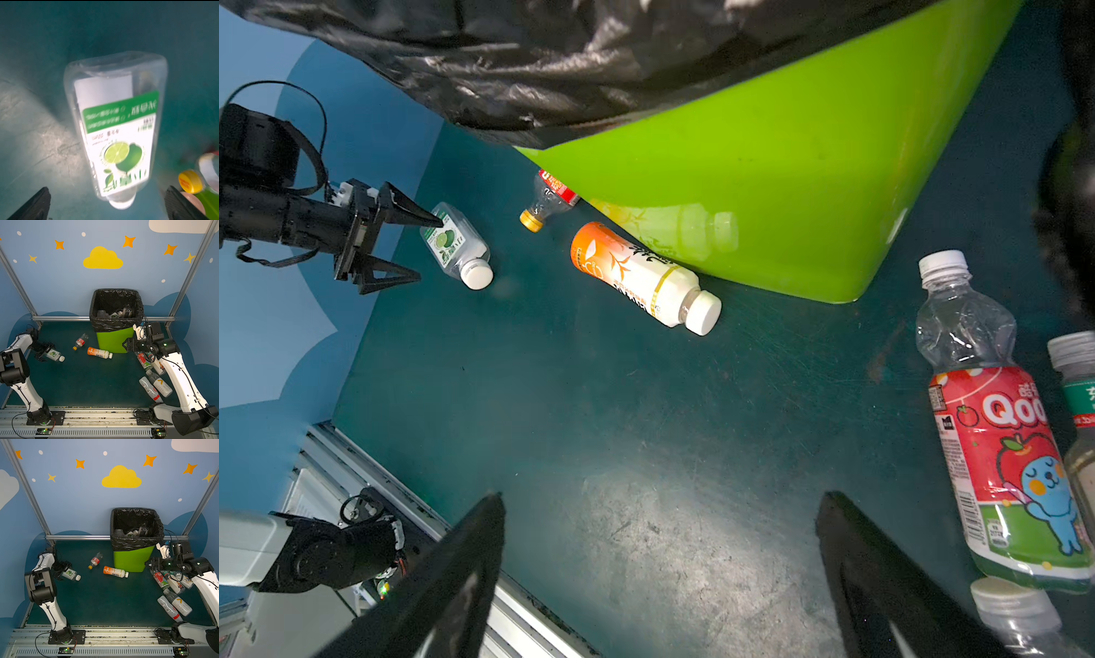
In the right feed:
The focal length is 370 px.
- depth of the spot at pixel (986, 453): 25 centimetres
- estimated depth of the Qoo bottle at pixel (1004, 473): 24 centimetres
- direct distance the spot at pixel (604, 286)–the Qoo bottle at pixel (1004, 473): 39 centimetres
